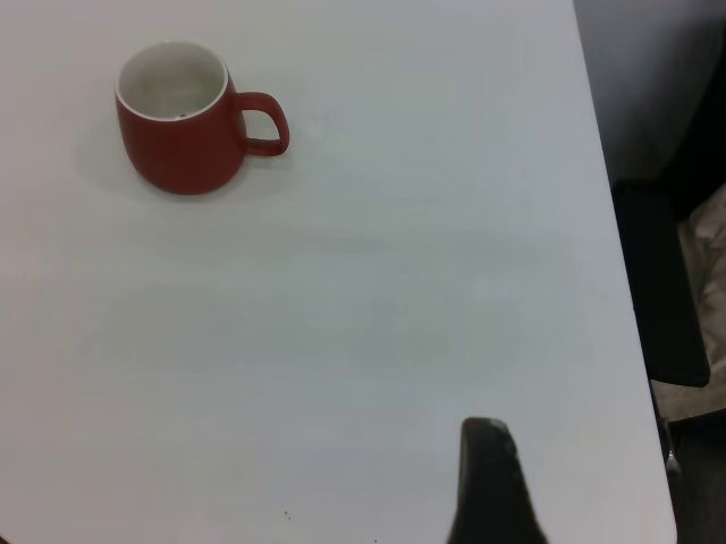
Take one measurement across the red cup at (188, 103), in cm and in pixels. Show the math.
Physical size: about 11.2 cm
Edge pixels: (157, 45), (230, 179)
Size in the image = sqrt((230 - 157)^2 + (179 - 45)^2) = 153 px
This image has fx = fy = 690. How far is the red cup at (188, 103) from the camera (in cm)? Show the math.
Distance = focal length * physical size / size in the image = 690 * 11.2 / 153 = 50.5 cm
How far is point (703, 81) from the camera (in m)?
0.88
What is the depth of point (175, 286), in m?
0.51
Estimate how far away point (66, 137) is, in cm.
57.2
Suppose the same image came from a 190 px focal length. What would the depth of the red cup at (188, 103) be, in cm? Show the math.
Distance = focal length * physical size / size in the image = 190 * 11.2 / 153 = 13.9 cm
